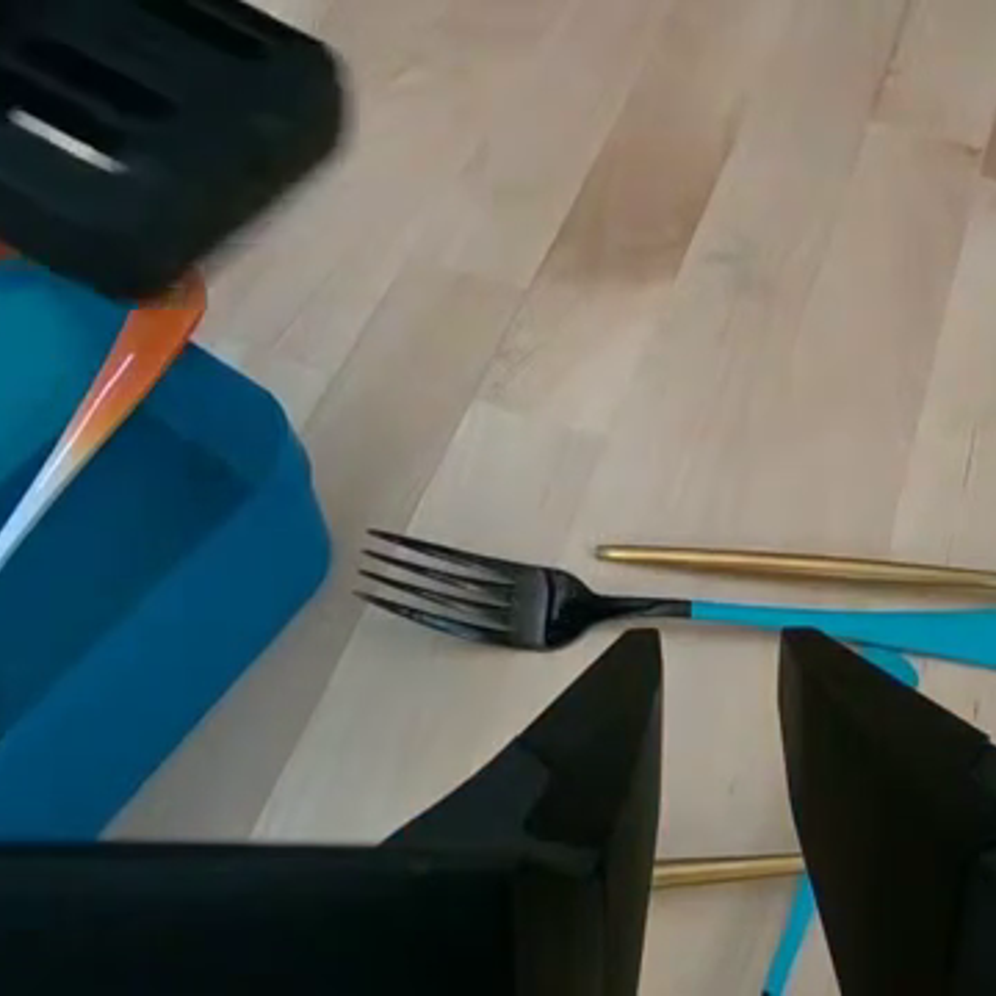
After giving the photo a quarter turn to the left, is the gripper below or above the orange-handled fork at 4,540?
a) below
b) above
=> b
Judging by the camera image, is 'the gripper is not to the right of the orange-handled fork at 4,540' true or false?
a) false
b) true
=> a
